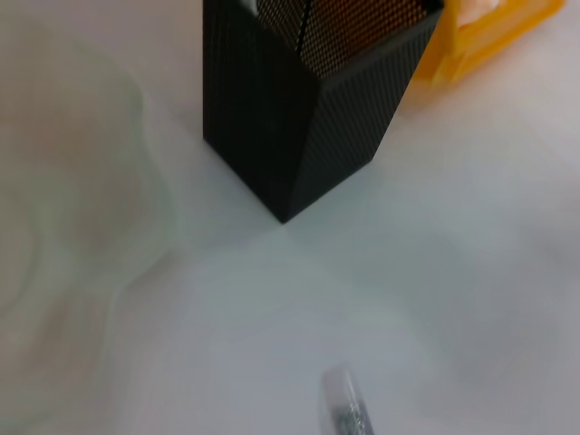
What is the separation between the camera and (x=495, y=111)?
0.349 meters

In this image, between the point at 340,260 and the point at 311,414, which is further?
the point at 340,260

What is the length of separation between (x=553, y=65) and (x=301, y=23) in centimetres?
19.3

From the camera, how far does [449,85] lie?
1.163 feet

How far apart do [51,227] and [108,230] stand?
33 mm

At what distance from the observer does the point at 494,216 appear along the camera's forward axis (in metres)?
0.312

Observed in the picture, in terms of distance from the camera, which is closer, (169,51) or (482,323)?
(482,323)

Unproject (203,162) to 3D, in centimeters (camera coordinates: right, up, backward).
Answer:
(-4.4, 3.2, -30.5)

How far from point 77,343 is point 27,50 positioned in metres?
0.141

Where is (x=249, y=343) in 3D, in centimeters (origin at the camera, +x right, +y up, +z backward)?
(-1.6, -5.9, -26.1)

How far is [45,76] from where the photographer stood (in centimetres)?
26.9

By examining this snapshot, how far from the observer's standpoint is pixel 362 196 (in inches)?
12.09

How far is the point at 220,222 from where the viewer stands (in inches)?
11.37

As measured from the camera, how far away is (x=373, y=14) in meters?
0.253

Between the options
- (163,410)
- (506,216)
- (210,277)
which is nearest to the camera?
(163,410)

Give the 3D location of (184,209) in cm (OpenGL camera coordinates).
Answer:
(-5.2, 0.5, -29.0)

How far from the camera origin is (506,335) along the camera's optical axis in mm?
278

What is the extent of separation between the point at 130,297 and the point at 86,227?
0.135 ft

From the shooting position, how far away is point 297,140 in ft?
0.762

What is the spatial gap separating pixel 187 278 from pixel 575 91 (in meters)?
0.280

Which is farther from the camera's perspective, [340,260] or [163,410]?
[340,260]

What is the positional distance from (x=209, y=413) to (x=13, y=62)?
0.192 metres

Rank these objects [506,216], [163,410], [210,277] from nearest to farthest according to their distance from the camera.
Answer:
[163,410], [210,277], [506,216]
